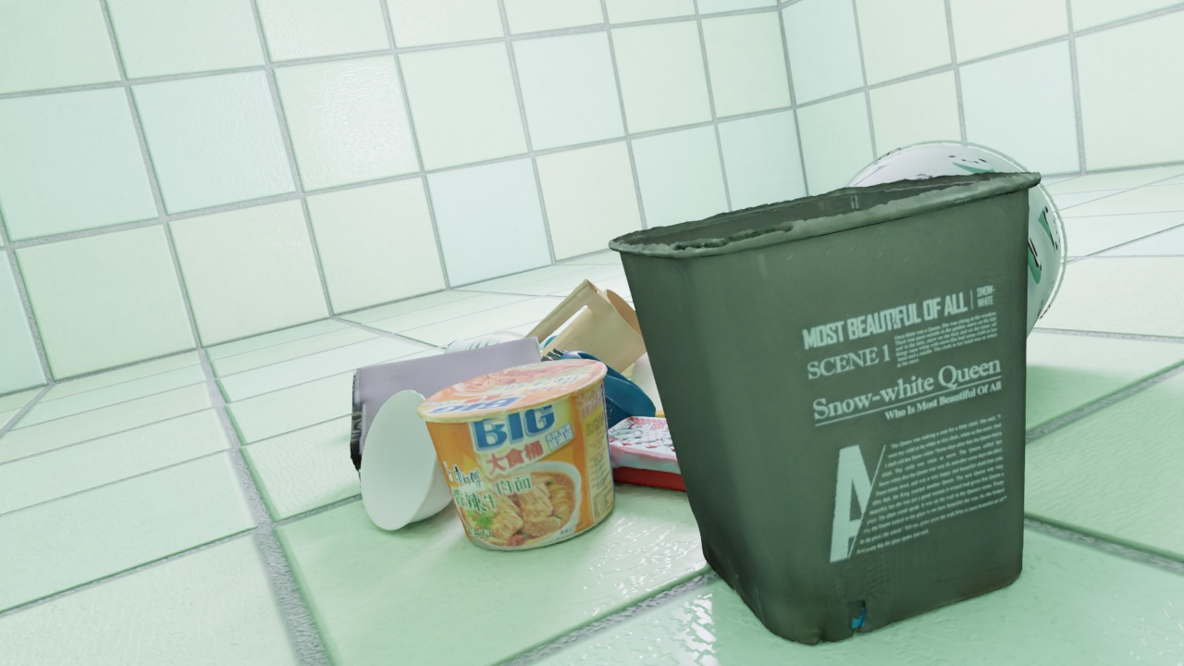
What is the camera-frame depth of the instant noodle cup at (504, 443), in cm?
66.5
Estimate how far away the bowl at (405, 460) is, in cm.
73.8
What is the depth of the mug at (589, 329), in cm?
94.7
